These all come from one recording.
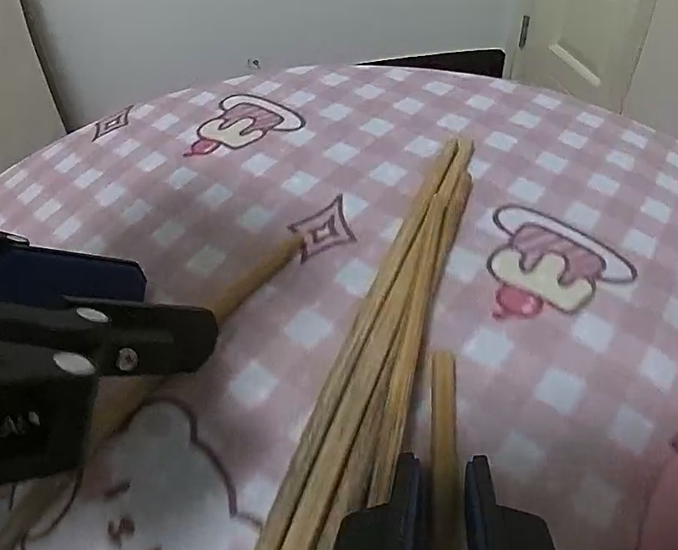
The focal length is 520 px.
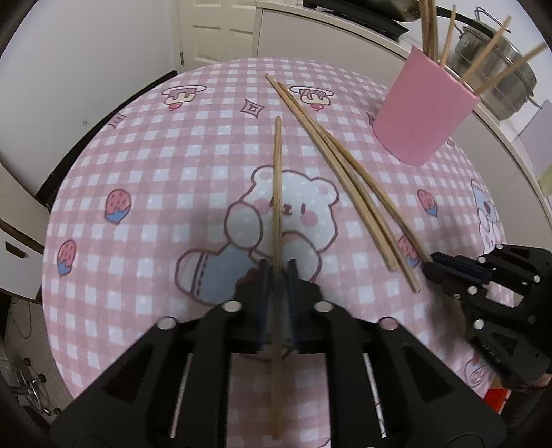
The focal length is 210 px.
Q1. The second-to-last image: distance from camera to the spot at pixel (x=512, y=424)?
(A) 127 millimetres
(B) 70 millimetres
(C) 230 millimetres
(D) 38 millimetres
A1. A

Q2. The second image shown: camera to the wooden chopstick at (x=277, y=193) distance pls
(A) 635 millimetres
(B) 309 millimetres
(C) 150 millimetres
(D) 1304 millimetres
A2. C

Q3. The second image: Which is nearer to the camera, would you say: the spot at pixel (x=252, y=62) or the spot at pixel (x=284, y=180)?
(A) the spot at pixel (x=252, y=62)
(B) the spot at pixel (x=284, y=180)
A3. B

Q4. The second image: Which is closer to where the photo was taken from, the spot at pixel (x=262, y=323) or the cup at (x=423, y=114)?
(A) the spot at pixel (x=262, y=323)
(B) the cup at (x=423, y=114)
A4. A

